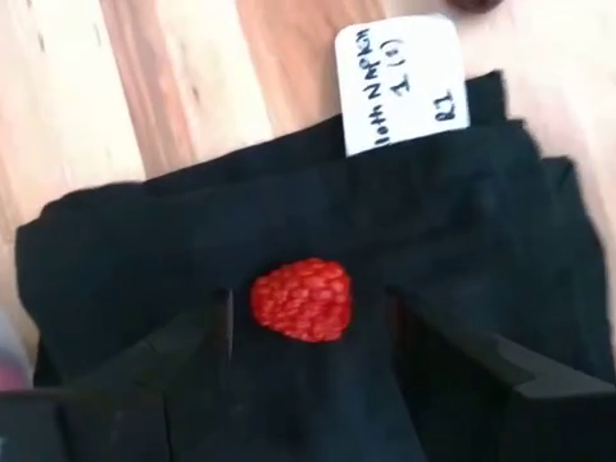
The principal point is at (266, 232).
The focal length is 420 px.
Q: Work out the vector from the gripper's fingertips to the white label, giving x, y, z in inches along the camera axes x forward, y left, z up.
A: (0.5, -1.1, 2.5)
